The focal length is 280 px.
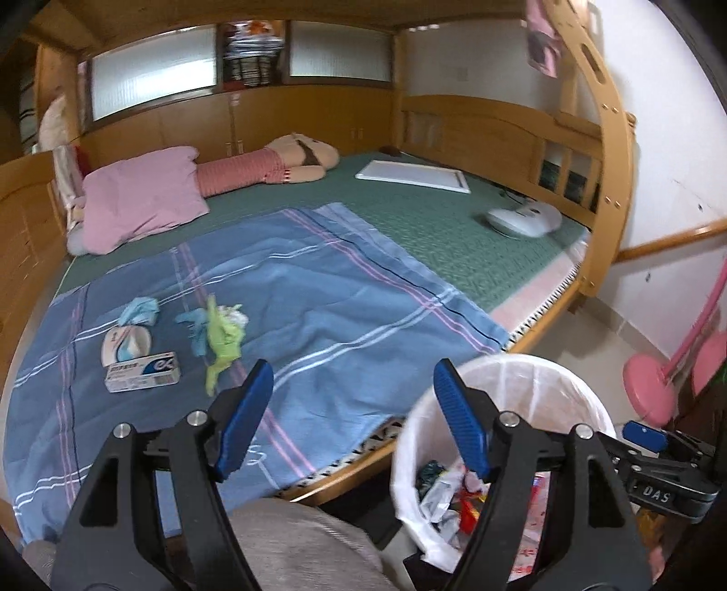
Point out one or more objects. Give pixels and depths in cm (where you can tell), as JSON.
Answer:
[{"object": "striped plush toy", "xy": [273, 164], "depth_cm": 110.1}, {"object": "white board", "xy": [414, 175], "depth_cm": 121.6}, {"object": "green wrapper", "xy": [221, 339], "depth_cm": 37.8}, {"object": "crumpled blue tissue", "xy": [139, 310], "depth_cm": 39.7}, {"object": "bin", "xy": [586, 400]}, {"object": "small blue-and-white box", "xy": [142, 372], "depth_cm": 32.1}]

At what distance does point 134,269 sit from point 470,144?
61.85 inches

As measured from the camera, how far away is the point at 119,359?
328 millimetres

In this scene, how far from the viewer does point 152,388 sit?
12.77 inches

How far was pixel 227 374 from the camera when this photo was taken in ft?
1.187

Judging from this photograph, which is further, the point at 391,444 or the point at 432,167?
the point at 432,167

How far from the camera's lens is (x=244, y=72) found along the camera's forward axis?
1.152 metres

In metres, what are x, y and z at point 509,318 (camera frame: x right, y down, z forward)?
(0.302, 0.052, 0.477)

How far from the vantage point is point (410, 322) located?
455 millimetres

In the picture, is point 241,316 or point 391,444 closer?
point 391,444

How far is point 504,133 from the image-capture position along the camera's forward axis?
1.051m

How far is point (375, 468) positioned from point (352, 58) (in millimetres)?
1963

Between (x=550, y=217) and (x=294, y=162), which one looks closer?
(x=550, y=217)

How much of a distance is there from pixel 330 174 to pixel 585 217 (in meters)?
1.178

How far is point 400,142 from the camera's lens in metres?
1.715

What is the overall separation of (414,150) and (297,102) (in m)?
0.803

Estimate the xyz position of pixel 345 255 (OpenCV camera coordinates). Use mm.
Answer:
(-17, -81, 621)

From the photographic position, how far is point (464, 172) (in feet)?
4.532
